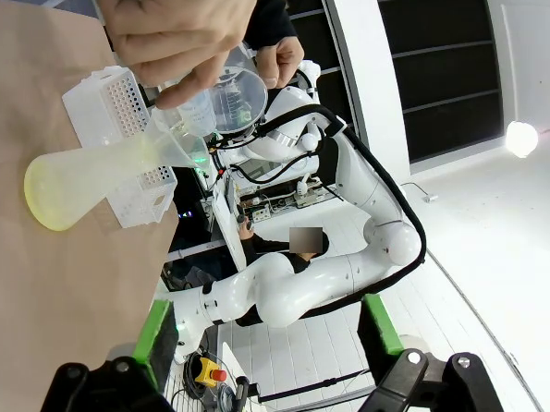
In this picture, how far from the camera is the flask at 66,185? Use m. The camera is 0.331 metres from the flask at 66,185.
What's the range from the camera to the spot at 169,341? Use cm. Maybe 12.1 centimetres.
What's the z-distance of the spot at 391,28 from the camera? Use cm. Depth: 375.2 centimetres.
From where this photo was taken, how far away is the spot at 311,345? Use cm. Looks like 263.2 centimetres.
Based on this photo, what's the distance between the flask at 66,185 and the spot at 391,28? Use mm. Looks like 4480 millimetres.
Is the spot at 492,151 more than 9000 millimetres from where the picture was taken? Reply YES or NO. NO
